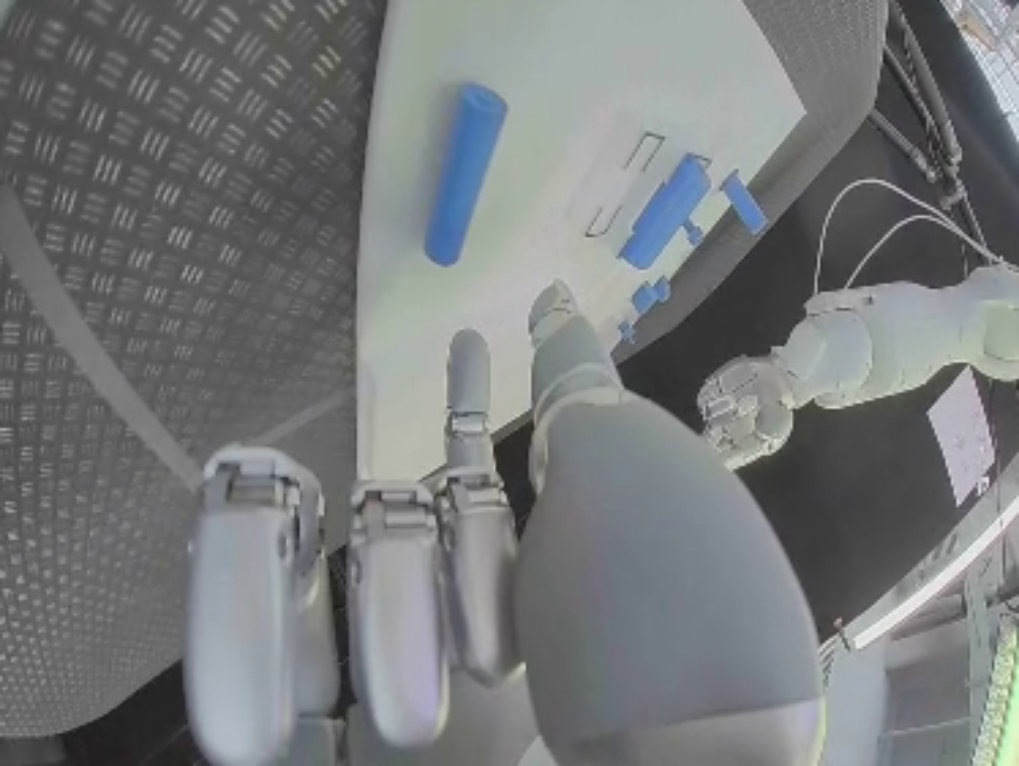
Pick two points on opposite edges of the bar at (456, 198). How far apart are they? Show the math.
Real size ≈ 5.2 cm
Edge pixels: (440, 266), (485, 88)
Size in the image = sqrt((485 - 440)^2 + (266 - 88)^2) = 184 px
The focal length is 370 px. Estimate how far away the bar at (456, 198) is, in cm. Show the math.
Depth = focal length * real size / size in the image = 370 * 5.2 / 184 = 10.5 cm
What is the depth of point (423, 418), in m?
0.26
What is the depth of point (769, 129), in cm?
23.7
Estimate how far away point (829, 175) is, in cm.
52.2
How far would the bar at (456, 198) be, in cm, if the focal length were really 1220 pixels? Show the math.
Depth = focal length * real size / size in the image = 1220 * 5.2 / 184 = 34.5 cm
